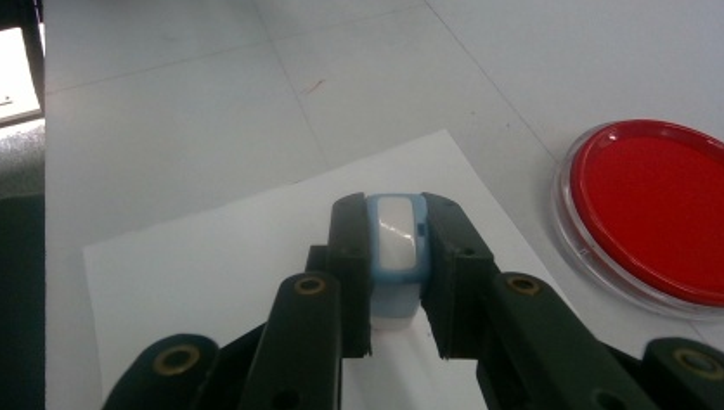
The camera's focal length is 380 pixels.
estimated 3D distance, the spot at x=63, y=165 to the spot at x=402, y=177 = 5 inches
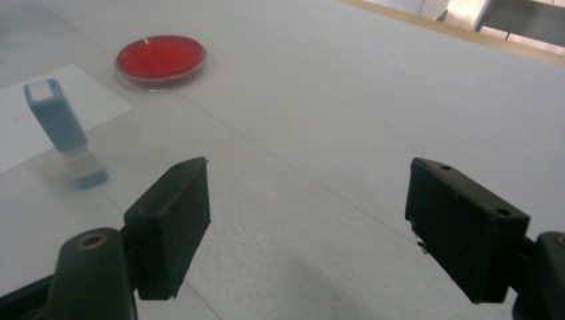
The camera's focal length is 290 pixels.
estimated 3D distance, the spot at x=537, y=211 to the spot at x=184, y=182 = 8 inches
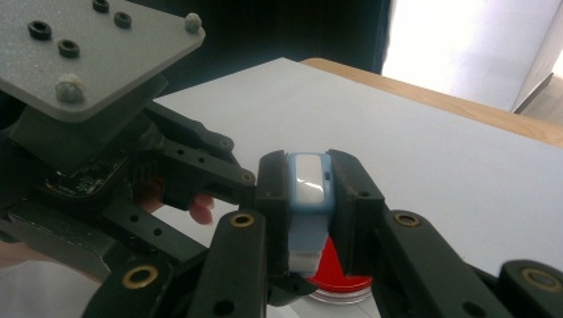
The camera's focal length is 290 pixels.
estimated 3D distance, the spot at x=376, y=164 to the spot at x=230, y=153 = 8 inches
